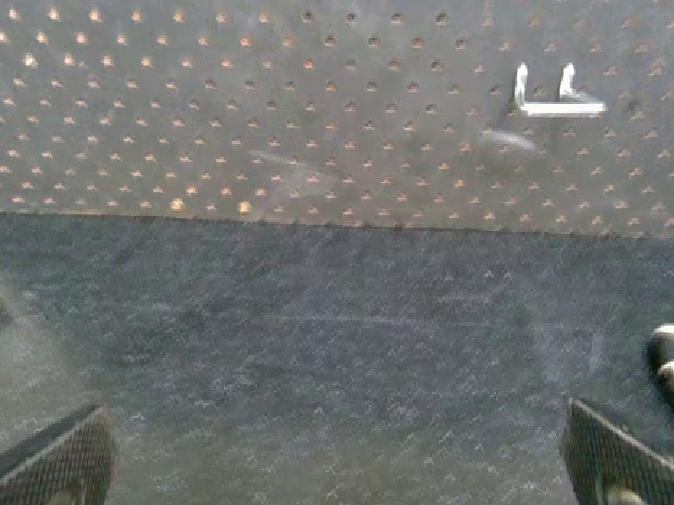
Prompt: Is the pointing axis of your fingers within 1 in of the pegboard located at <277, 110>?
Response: No

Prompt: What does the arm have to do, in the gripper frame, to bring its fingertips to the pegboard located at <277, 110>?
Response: 1.9 in to the left, 1.0 in up, 9.7 in forward

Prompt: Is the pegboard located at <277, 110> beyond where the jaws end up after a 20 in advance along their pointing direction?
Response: No

